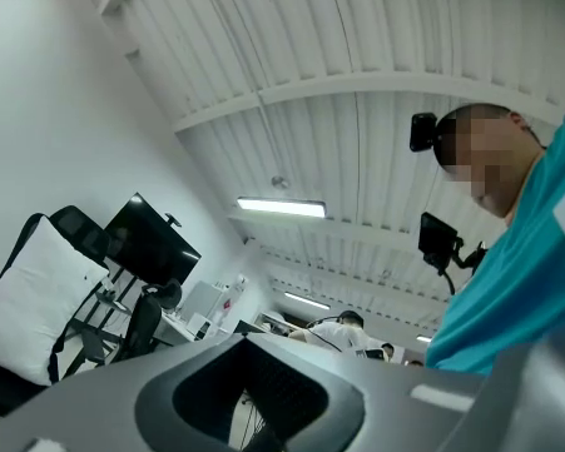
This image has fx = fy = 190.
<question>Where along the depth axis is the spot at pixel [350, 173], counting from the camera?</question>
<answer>around 1.98 metres</answer>
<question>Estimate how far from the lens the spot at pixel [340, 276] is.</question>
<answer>around 3.50 metres</answer>
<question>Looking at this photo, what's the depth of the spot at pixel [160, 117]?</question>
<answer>around 1.97 metres</answer>
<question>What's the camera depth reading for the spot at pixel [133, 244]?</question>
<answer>around 1.54 metres</answer>
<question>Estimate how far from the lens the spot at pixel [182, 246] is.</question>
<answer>around 2.08 metres</answer>
